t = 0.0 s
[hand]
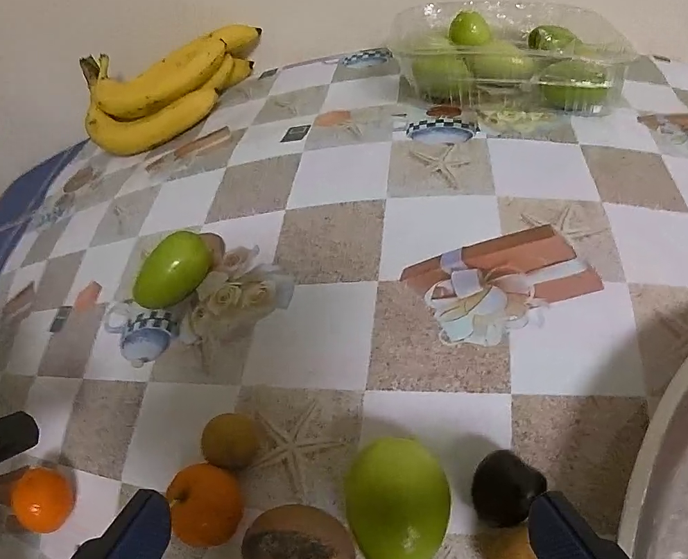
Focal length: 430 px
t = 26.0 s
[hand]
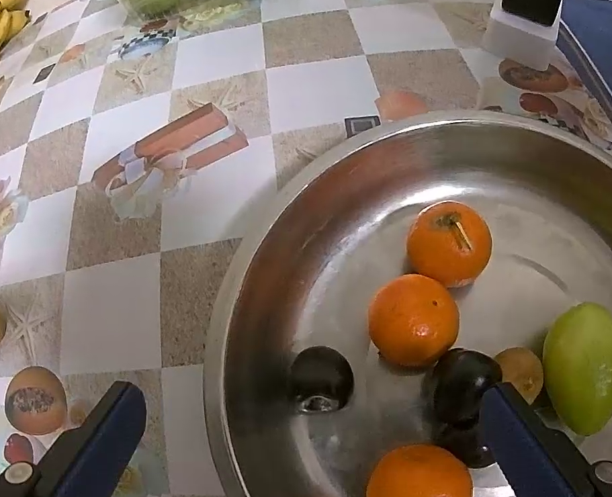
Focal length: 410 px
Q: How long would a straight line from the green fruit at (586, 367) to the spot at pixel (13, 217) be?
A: My estimate is 344 millimetres.
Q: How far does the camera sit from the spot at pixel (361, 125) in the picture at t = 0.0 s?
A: Somewhere near 320 millimetres.
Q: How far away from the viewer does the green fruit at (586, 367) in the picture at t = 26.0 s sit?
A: It's about 125 millimetres away.
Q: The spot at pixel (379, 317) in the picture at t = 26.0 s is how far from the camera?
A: It's about 154 millimetres away.
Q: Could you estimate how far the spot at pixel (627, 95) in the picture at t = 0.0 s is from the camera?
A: Depth: 287 millimetres.
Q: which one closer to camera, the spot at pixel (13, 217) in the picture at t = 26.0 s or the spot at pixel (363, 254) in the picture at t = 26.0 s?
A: The spot at pixel (363, 254) in the picture at t = 26.0 s is closest.
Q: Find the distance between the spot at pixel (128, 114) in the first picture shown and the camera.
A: Maybe 398 millimetres.
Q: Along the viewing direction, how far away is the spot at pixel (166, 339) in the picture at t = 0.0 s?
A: It's 245 millimetres away.
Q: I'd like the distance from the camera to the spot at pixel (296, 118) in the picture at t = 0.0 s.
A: I'd estimate 355 millimetres.
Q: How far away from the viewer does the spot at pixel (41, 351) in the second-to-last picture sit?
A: Roughly 281 millimetres.
